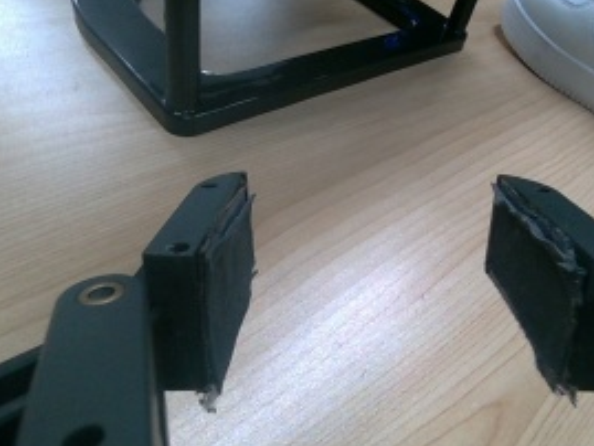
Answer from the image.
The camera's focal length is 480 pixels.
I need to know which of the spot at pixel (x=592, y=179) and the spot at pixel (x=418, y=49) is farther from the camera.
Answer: the spot at pixel (x=418, y=49)
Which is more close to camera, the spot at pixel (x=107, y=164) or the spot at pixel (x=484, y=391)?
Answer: the spot at pixel (x=484, y=391)
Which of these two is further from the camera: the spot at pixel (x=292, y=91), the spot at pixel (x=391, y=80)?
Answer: the spot at pixel (x=391, y=80)
